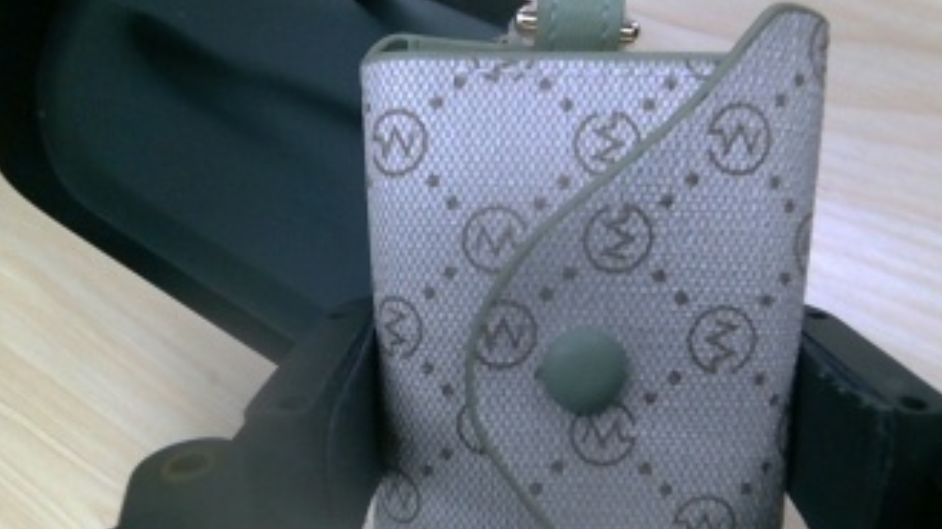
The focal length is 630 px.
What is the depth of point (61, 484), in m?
0.278
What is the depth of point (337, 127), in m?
0.251
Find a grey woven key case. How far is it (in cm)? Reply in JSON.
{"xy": [595, 346], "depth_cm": 7.6}
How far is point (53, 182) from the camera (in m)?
0.281
